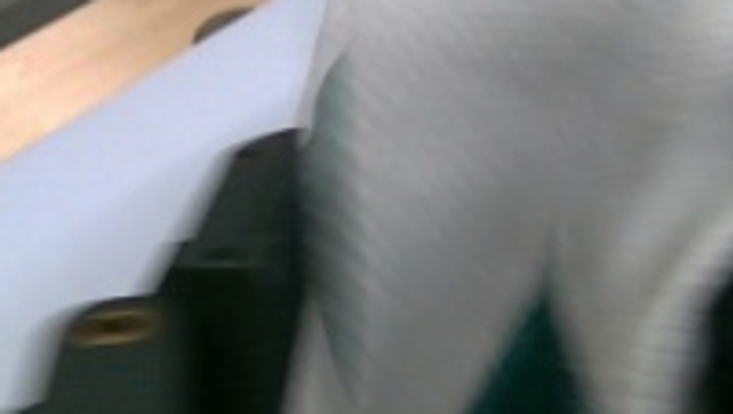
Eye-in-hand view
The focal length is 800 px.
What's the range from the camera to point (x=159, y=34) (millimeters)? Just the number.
416
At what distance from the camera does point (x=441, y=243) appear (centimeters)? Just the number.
9.2
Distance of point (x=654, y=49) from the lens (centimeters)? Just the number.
8.9
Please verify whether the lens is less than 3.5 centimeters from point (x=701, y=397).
No.
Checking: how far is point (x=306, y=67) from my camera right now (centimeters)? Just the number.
36.4
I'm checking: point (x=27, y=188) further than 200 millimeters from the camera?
Yes.
